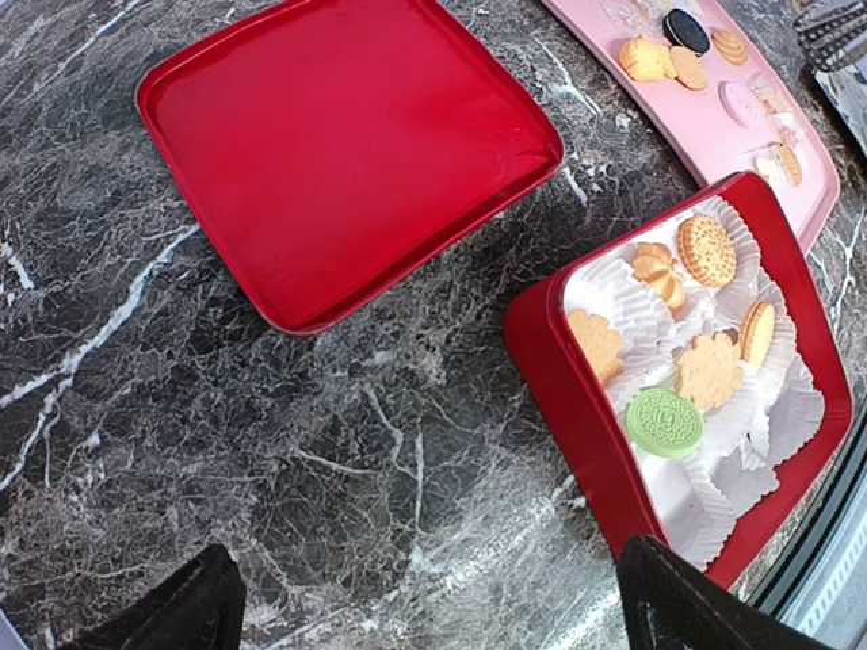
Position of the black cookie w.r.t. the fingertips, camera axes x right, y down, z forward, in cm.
(21.3, -30.2, 19.6)
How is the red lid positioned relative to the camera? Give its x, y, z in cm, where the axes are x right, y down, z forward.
(-4.3, -9.9, 22.8)
